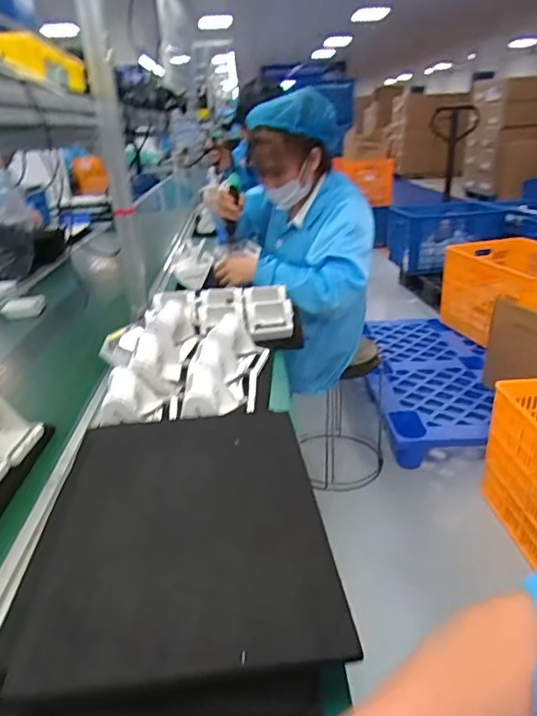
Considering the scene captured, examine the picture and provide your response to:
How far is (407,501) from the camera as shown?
1790 millimetres

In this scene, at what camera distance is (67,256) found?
1893 millimetres

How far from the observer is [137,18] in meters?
2.323

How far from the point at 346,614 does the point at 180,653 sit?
126 mm

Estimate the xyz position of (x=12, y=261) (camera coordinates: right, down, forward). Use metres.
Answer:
(-0.857, -0.323, 1.717)

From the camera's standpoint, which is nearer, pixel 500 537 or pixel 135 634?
pixel 135 634

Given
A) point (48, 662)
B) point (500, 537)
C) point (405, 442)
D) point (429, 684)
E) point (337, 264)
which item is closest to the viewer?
point (429, 684)

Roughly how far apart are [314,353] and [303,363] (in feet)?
0.159

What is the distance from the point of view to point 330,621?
384 mm

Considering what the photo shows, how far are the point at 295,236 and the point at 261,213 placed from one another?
0.177 metres

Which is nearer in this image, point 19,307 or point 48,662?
point 48,662

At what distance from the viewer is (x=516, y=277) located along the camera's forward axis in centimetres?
260.7

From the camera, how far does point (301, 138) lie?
4.405ft

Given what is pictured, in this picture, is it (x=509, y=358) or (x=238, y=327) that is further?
(x=509, y=358)

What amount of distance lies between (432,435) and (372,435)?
350 mm

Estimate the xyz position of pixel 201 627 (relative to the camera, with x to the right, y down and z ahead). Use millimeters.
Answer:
(-50, 201, 380)

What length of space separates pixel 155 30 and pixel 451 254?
70.80 inches

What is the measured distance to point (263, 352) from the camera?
37.72 inches

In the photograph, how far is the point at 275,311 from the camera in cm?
106.6

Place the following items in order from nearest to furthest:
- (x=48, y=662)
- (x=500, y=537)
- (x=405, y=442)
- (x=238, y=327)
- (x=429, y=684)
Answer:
(x=429, y=684), (x=48, y=662), (x=238, y=327), (x=500, y=537), (x=405, y=442)

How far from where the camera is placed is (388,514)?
1.721m

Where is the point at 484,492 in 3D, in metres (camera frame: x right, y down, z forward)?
(0.710, 0.445, 1.714)

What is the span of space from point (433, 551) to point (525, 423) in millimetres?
476
